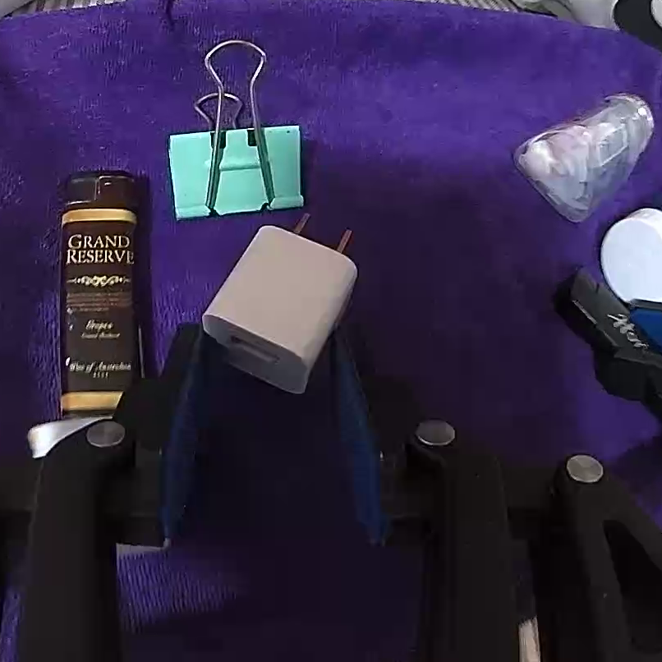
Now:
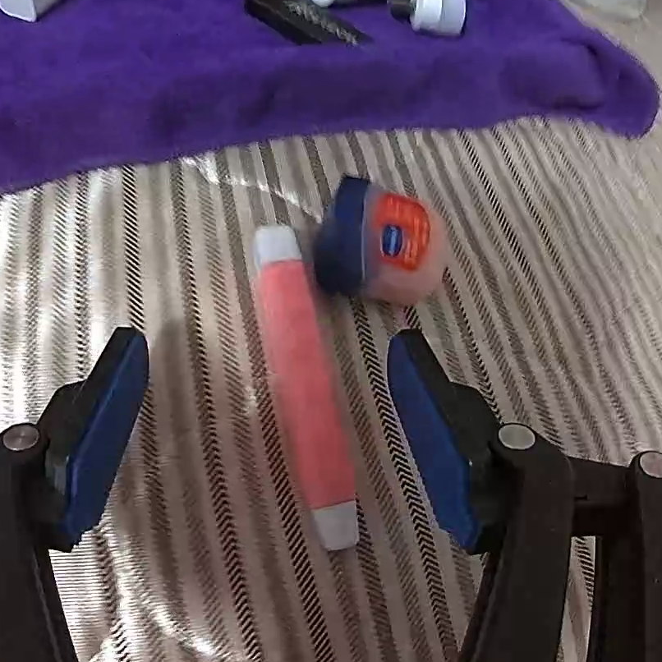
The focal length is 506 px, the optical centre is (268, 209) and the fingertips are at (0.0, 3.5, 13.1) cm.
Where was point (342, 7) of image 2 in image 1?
[647, 307]
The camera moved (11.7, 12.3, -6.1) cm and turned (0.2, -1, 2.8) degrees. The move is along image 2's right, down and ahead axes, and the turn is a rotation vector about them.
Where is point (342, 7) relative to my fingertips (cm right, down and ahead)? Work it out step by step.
In image 1: (647, 307)
Lens distortion: too large to triangulate
Estimated depth ≈ 21.7 cm
Right of the camera ≈ 3.4 cm
Down from the camera ≈ -9.3 cm
From the fingertips = (right, down, depth) - fingertips = (3.4, -9.3, 21.7) - (0.0, 3.5, 13.1) = (3.4, -12.8, 8.6) cm
Between the fingers? no
